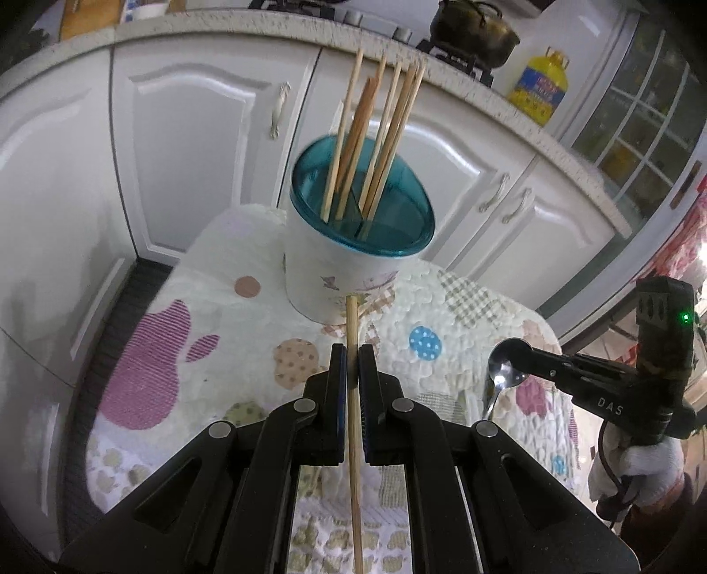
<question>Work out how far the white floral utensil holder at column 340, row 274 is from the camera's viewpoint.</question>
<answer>The range from the camera to the white floral utensil holder at column 340, row 274 is 192 mm.</answer>
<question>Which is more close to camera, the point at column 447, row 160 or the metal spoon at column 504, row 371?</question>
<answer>Looking at the point at column 447, row 160 and the metal spoon at column 504, row 371, the camera sits closer to the metal spoon at column 504, row 371.</answer>
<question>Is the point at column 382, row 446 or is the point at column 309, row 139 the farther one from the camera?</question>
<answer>Of the point at column 382, row 446 and the point at column 309, row 139, the camera is farther from the point at column 309, row 139.</answer>
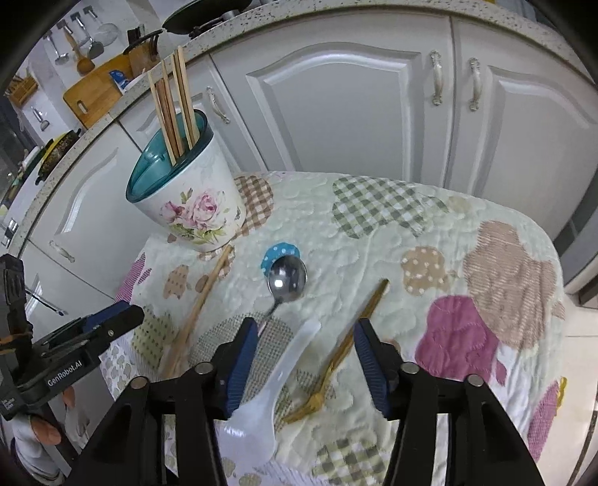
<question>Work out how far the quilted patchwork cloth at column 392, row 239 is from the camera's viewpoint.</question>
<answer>The range from the camera to the quilted patchwork cloth at column 392, row 239 is 205 mm.</answer>
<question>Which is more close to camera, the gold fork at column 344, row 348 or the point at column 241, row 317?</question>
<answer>Looking at the gold fork at column 344, row 348 and the point at column 241, row 317, the camera sits closer to the gold fork at column 344, row 348.</answer>
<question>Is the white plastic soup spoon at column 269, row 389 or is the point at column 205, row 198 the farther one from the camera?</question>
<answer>Of the white plastic soup spoon at column 269, row 389 and the point at column 205, row 198, the camera is farther from the point at column 205, row 198.</answer>
